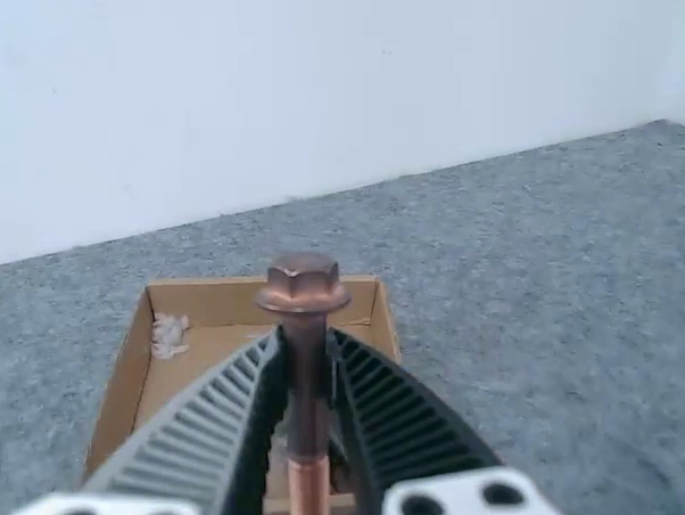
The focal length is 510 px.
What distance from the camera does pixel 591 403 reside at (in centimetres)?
32.1

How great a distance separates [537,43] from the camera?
0.513 meters

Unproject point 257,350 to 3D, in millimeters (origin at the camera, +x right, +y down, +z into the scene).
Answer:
(-18, 20, 112)

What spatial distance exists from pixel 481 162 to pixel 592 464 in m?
0.334

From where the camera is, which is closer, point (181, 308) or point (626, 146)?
point (181, 308)

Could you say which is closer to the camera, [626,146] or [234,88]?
[234,88]

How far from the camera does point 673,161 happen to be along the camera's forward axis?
0.561 meters

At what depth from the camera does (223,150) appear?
43.9 cm

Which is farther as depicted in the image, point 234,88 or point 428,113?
point 428,113

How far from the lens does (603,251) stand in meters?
0.438

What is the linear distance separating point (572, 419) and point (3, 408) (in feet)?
1.113

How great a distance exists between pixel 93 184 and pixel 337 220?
200 mm

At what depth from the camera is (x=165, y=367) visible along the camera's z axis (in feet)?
1.068

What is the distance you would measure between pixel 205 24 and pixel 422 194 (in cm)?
24.1

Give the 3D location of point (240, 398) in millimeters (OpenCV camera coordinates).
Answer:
(-19, 26, 97)

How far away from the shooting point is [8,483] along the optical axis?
269 millimetres

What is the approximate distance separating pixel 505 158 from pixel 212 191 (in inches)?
12.22

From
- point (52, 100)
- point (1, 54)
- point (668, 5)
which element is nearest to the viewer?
point (1, 54)

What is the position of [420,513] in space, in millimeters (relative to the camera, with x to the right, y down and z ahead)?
(11, 36, 72)

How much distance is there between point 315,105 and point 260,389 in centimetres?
38.5

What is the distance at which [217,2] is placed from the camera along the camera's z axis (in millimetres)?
367

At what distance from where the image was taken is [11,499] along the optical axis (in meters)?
0.263

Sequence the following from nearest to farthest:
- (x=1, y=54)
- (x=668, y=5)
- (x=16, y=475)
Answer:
(x=16, y=475)
(x=1, y=54)
(x=668, y=5)
